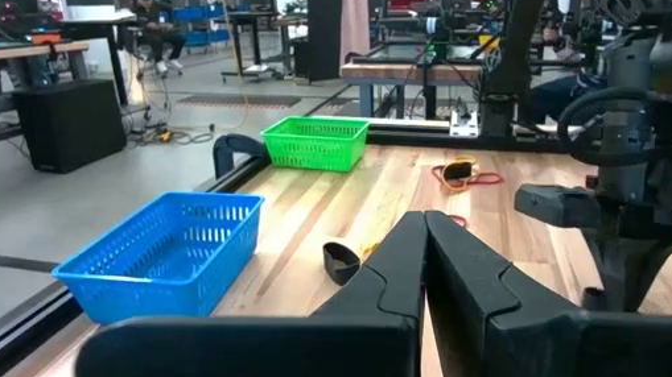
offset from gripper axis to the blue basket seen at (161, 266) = 23.3 cm to the left; 18.7 cm down
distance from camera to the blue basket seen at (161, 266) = 41.7 cm
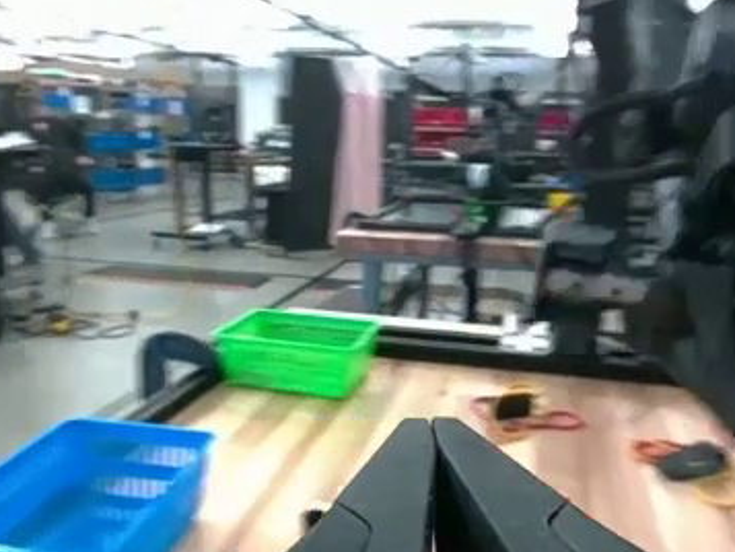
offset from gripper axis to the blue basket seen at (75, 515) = 21.2 cm to the left; 21.0 cm down
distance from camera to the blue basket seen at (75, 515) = 44.5 cm
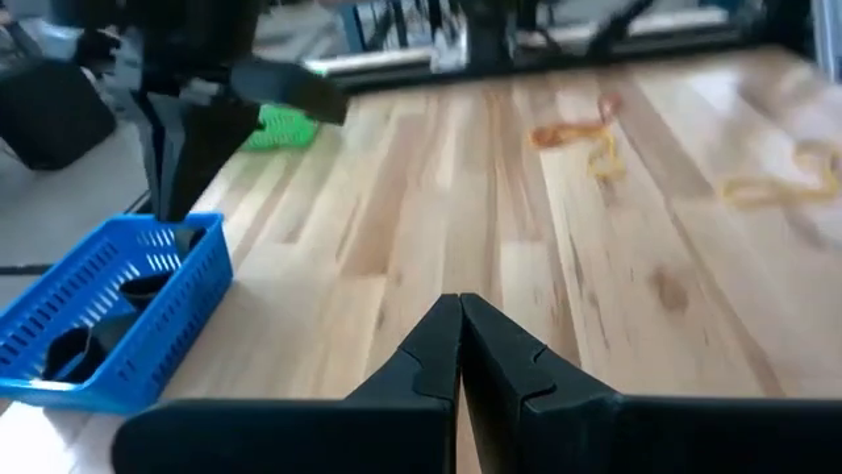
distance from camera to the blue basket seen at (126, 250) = 35.5 cm
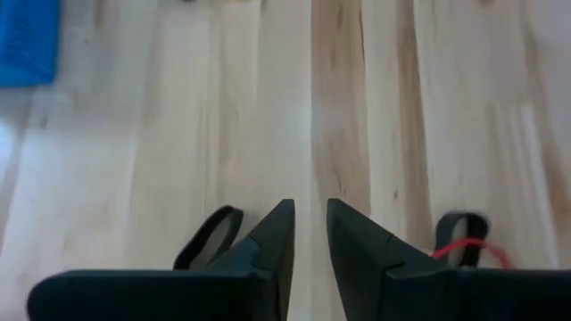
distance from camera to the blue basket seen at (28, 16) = 20.4 cm
